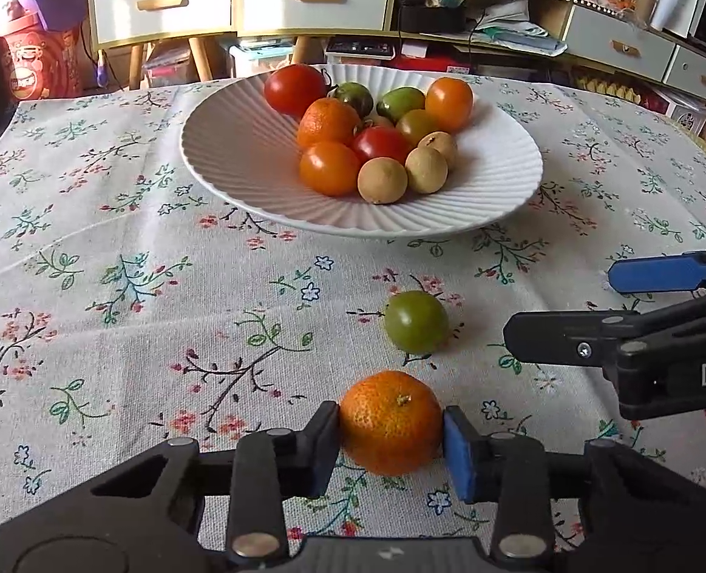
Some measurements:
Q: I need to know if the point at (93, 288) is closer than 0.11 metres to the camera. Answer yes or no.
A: No
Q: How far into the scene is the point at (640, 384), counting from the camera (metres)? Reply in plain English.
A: The point at (640, 384) sits 0.092 metres from the camera.
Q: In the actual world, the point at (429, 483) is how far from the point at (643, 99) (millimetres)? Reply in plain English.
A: The point at (429, 483) and the point at (643, 99) are 1481 millimetres apart.
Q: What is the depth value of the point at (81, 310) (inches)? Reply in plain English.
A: The range from the camera to the point at (81, 310) is 6.4 inches.
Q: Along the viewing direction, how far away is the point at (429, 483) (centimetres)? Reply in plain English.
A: The point at (429, 483) is at a depth of 12.9 centimetres.
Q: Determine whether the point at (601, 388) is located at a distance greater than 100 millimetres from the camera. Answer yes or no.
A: Yes
